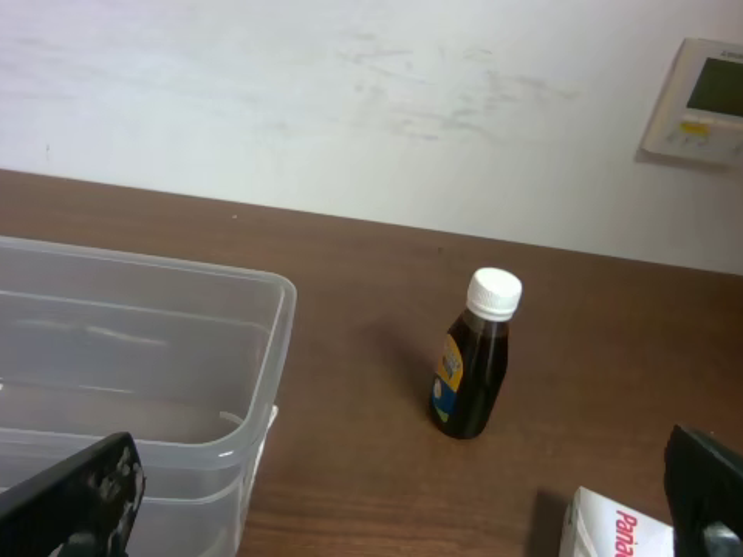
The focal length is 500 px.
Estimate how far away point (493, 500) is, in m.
0.297
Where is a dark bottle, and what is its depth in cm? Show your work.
Position in the image: (469, 378)
Edges: (444, 344), (505, 361)
Size in the image = √((505 - 444)² + (361 - 344)²) = 63 px
Real size ≈ 3.9 cm
Distance = focal length × real size / size in the image = 500 × 3.9 / 63 = 31.0 cm
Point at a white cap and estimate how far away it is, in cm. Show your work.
Position in the image: (497, 287)
Edges: (469, 286), (517, 302)
Size in the image = √((517 - 469)² + (302 - 286)²) = 51 px
Real size ≈ 2.9 cm
Distance = focal length × real size / size in the image = 500 × 2.9 / 51 = 28.4 cm
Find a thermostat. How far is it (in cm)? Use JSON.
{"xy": [720, 98], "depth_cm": 58.4}
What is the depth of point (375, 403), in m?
0.352
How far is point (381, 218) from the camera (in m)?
0.645
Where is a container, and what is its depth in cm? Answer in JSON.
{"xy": [67, 345], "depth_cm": 29.6}
